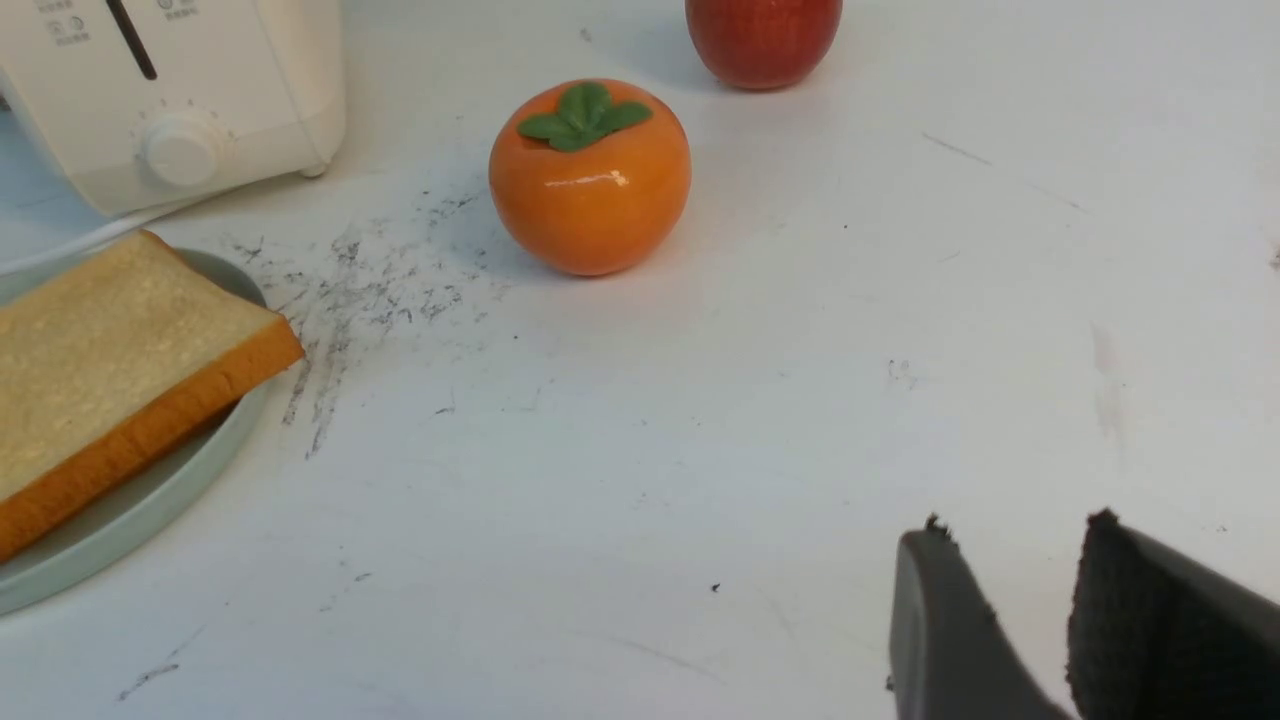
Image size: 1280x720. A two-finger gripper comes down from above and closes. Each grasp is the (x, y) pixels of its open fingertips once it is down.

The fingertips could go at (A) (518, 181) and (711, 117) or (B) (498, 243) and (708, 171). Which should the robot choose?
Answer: B

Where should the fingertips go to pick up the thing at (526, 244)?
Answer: [[484, 209], [703, 167]]

